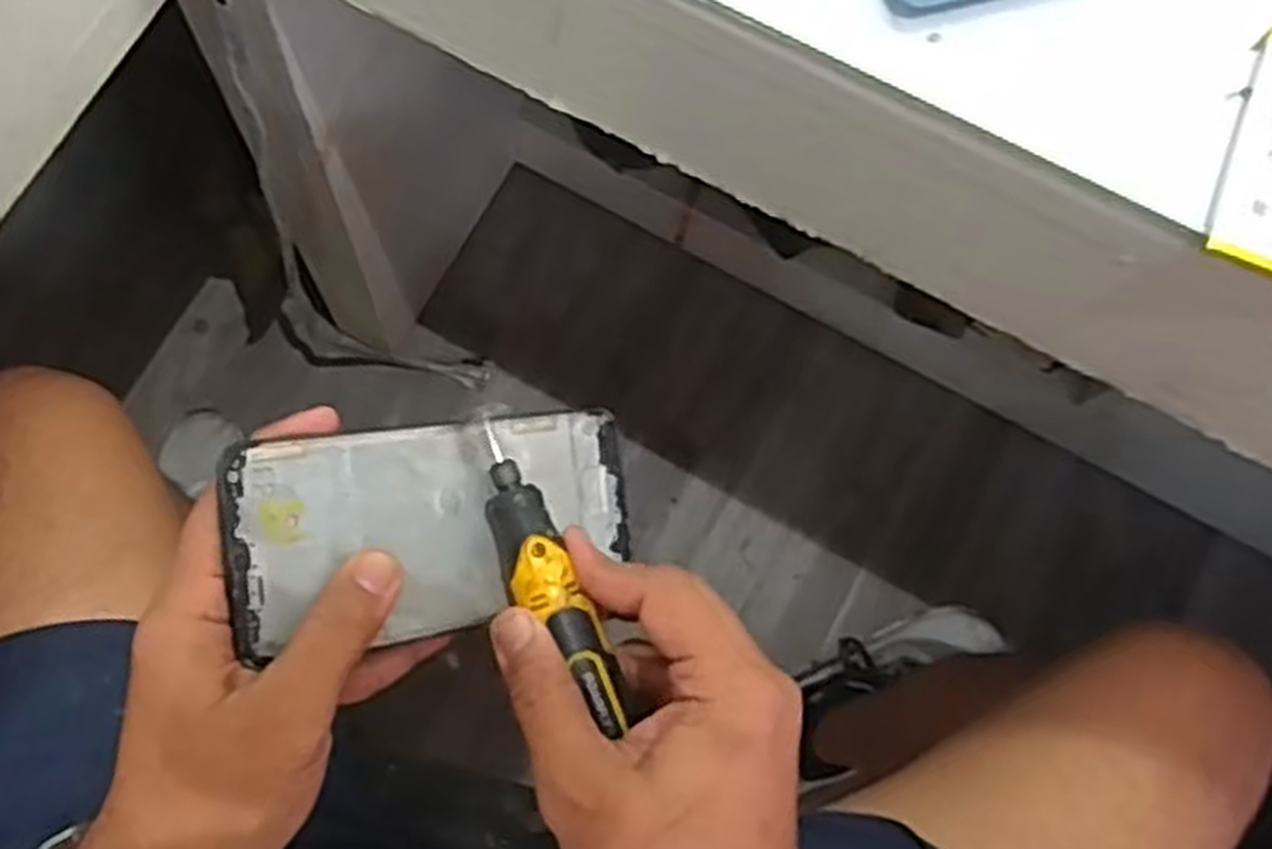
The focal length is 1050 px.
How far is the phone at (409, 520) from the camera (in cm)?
38.2
